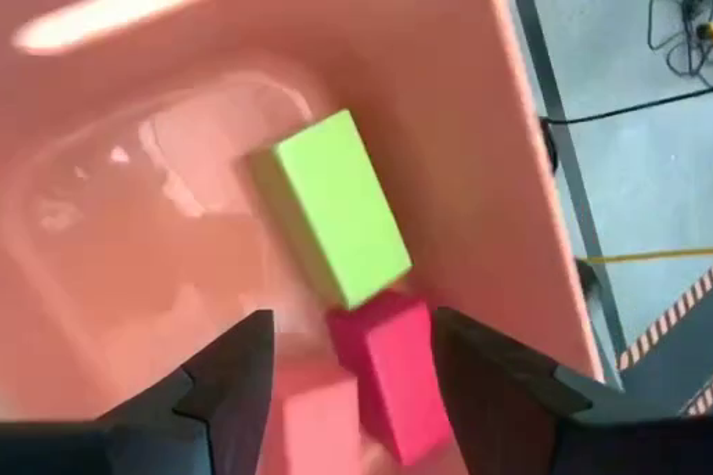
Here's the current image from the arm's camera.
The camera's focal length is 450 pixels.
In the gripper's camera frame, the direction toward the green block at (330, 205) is up.
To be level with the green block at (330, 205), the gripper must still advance 2 inches.
